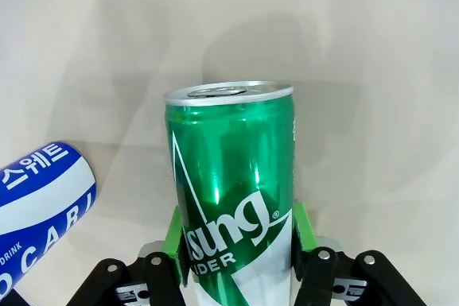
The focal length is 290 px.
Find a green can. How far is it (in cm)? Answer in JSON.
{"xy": [230, 176], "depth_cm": 9.8}
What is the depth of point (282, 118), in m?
0.101
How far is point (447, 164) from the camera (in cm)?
13.7
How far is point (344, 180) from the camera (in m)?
0.147
